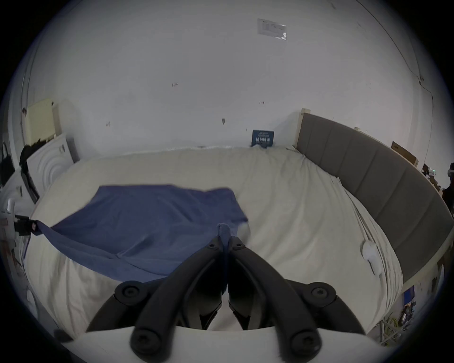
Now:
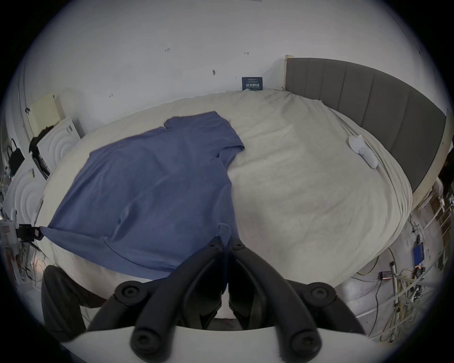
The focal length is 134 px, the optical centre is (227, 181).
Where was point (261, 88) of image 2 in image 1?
[271, 145]
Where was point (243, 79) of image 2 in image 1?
[254, 132]
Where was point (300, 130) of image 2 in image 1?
[321, 241]
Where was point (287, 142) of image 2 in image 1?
[309, 268]
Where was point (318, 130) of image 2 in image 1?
[337, 236]
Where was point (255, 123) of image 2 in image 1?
[278, 235]
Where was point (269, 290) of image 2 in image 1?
on the gripper
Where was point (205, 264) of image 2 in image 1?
on the gripper
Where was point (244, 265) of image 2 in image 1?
on the gripper
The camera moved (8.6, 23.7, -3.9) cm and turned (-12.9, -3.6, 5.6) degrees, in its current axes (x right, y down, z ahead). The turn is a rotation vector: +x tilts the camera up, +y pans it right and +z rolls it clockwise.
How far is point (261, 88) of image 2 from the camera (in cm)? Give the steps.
Match in image 1: (271, 145)
Lens distortion: too large to triangulate
Depth by eye: about 95.5 cm
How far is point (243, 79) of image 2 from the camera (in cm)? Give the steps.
Match in image 1: (254, 132)
Lens distortion: too large to triangulate
Depth by eye: about 89.2 cm
